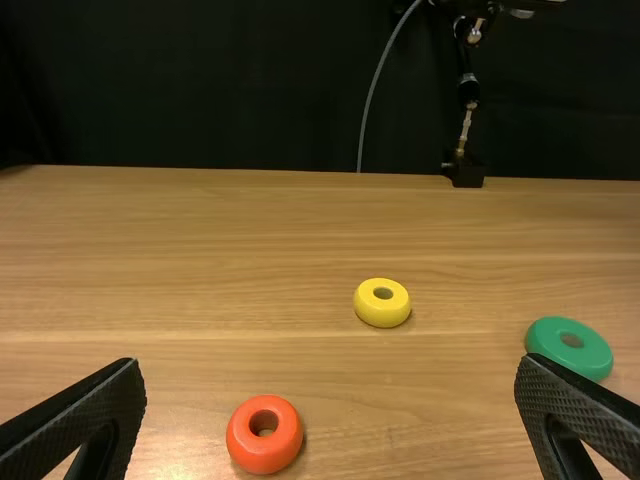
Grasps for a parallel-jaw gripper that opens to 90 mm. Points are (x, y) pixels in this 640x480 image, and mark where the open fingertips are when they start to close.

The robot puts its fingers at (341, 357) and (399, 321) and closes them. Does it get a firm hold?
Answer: No

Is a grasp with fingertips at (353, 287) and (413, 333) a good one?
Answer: Yes

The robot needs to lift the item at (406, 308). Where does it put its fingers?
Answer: [[340, 300], [421, 316]]

